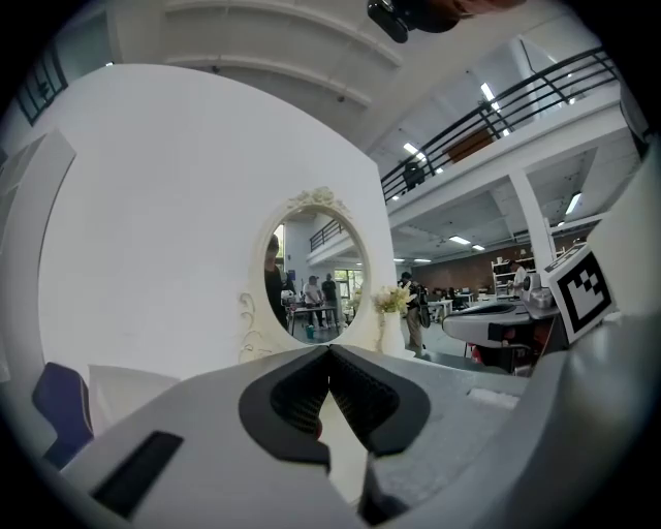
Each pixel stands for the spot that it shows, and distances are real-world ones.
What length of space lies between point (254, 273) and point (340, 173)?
0.682m

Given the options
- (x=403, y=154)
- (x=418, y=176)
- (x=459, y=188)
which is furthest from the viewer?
(x=403, y=154)

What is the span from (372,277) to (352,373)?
2.131ft

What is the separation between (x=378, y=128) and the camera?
10.845ft

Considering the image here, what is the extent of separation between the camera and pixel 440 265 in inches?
201.60

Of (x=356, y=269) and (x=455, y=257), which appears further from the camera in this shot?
(x=455, y=257)

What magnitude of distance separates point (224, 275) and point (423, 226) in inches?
167.00

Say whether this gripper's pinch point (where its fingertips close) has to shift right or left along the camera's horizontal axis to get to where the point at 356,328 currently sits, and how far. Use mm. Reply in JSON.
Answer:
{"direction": "right", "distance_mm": 104}

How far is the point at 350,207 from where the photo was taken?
765 mm

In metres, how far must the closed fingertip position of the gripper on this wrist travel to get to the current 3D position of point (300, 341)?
0.471

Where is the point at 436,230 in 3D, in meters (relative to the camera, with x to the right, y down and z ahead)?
(2.899, -0.918, 3.755)

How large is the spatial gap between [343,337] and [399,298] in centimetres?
28.8

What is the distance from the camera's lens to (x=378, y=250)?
810 mm

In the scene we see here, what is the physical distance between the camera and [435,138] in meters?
2.138

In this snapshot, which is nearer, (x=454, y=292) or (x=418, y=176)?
(x=418, y=176)

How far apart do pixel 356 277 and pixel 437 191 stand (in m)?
2.517

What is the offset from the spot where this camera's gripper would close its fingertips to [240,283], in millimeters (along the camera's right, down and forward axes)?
(-320, 13, 381)

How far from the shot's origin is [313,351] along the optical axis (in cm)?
9.6

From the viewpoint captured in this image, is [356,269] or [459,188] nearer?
[356,269]

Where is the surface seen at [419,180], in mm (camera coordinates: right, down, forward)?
(1847, -1746, 2746)

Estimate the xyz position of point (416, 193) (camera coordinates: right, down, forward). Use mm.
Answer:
(1551, -1276, 2464)

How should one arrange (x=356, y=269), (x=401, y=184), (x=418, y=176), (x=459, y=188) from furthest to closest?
(x=401, y=184), (x=418, y=176), (x=459, y=188), (x=356, y=269)

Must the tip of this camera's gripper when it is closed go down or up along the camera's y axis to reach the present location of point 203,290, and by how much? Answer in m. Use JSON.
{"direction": "down", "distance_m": 0.035}

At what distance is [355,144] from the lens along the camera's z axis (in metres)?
3.931

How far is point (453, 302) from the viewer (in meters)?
4.721

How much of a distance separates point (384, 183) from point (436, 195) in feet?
5.450

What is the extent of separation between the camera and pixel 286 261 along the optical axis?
22.23 inches
